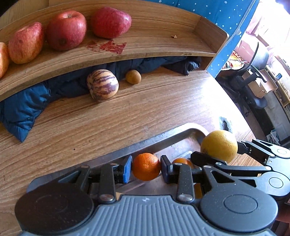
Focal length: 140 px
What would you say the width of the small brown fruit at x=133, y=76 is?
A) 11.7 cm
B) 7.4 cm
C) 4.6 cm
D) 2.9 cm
D
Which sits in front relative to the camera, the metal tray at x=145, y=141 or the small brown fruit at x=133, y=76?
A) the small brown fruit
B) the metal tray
B
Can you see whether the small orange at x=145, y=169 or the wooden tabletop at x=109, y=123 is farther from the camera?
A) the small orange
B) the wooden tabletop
B
